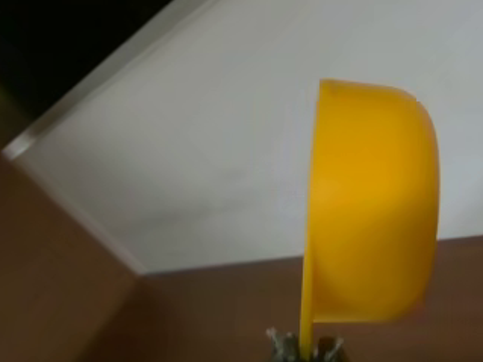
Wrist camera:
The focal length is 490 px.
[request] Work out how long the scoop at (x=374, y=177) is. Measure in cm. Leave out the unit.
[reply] 5
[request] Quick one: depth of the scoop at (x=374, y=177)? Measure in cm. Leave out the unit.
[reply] 10
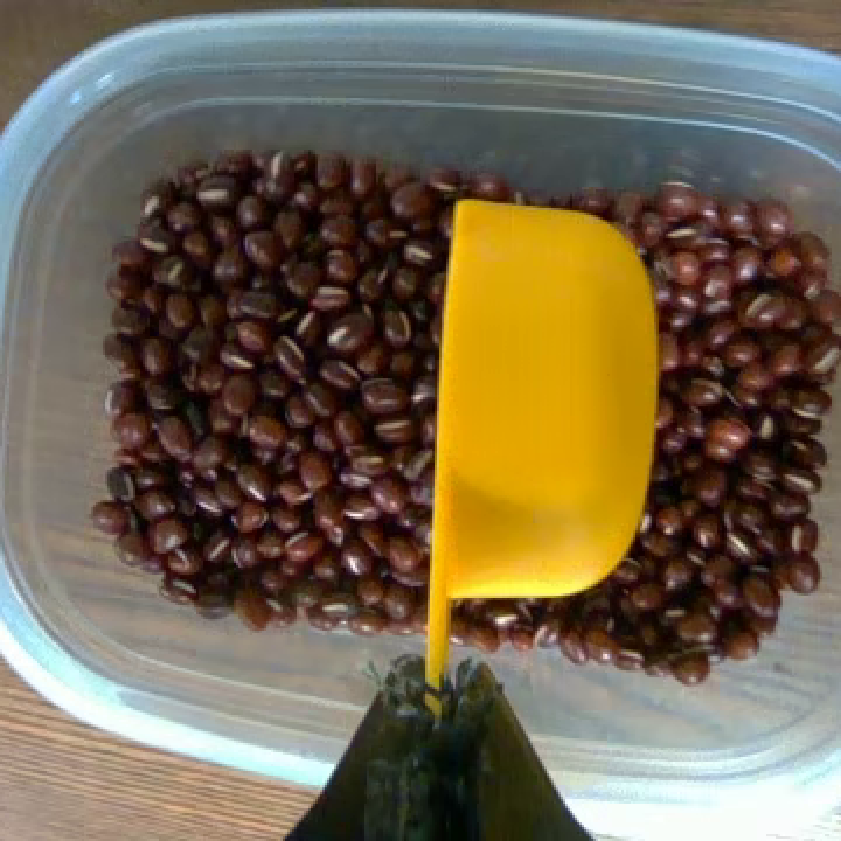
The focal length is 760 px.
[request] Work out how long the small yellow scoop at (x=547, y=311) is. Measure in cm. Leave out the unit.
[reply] 6
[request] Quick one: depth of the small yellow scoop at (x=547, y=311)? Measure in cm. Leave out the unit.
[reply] 10
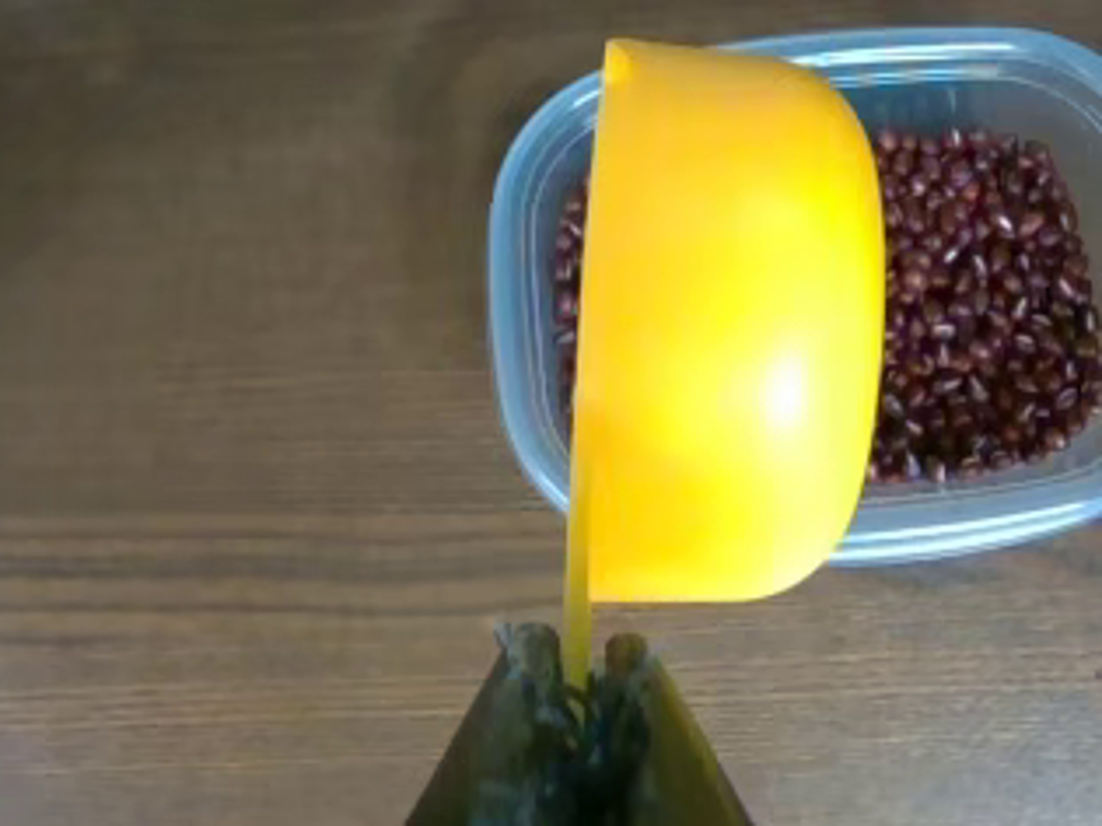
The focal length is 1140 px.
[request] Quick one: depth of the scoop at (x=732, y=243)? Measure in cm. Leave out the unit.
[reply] 10
